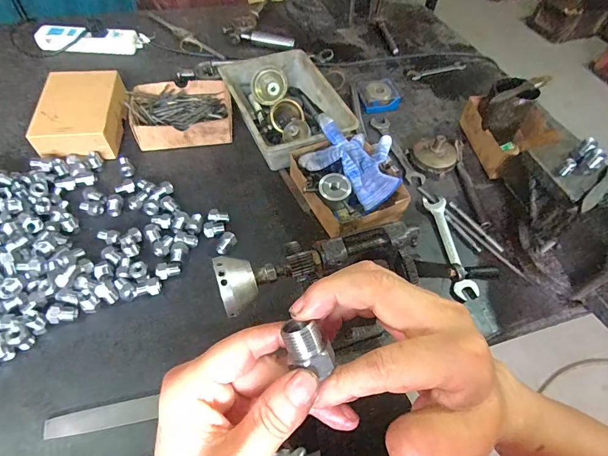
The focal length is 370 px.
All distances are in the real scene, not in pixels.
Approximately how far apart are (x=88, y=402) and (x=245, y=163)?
1.355 feet

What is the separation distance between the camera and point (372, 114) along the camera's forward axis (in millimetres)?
727

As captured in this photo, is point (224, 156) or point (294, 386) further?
point (224, 156)

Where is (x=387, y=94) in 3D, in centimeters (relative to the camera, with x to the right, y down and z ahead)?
(16.7, -26.6, 74.5)

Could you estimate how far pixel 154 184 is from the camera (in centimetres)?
58.6

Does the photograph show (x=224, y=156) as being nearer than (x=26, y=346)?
No

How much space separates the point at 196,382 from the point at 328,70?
28.63 inches

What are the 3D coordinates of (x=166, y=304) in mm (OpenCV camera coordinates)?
(-177, 99, 474)

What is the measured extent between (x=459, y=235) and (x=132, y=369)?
49.0 centimetres

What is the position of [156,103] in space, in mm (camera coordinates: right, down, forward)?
(-265, -223, 661)

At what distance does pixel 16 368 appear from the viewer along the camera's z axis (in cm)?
41.7

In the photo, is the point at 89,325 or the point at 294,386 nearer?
the point at 294,386

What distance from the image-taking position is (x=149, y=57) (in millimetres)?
832

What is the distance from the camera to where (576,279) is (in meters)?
0.525

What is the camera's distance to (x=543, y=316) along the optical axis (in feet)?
1.710

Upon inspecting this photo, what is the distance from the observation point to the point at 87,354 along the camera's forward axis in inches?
16.85

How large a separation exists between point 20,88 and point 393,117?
2.492ft

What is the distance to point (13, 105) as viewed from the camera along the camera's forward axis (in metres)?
0.708

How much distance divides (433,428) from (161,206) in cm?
49.3

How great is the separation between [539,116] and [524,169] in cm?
21.1

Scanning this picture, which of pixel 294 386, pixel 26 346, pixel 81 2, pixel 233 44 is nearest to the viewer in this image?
pixel 294 386

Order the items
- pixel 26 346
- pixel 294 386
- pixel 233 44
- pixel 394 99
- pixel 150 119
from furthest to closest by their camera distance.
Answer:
pixel 233 44 > pixel 394 99 > pixel 150 119 > pixel 26 346 > pixel 294 386

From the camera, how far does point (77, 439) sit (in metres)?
0.380
